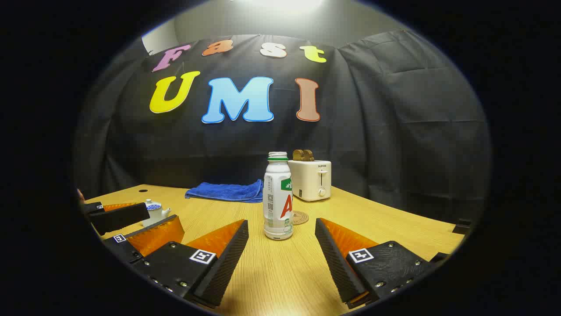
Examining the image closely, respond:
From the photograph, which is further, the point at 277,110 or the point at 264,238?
the point at 277,110

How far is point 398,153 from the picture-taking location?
529 mm

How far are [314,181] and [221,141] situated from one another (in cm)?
46.1

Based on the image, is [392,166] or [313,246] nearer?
[313,246]

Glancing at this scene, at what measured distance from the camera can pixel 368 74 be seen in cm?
55.6

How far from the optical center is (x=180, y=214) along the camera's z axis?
0.323m

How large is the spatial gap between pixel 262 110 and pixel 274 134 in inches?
5.72

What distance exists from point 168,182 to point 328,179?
772mm

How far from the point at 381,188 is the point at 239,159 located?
2.514 feet

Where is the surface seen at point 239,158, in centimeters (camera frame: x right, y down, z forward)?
(-20.1, -1.9, 64.7)

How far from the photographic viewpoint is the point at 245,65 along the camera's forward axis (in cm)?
57.6

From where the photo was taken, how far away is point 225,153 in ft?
2.059

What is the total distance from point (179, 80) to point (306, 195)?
0.955 meters

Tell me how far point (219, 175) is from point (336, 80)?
907 millimetres

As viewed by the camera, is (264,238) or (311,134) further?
(311,134)

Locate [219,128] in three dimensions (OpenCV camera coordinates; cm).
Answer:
(-29.2, -17.8, 60.1)

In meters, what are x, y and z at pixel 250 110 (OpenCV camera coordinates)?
(-0.146, -0.272, 0.614)

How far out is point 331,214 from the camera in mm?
362

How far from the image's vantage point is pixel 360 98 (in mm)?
652

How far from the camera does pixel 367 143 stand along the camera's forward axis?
67.3cm

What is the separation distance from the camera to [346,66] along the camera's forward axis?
64.6 cm
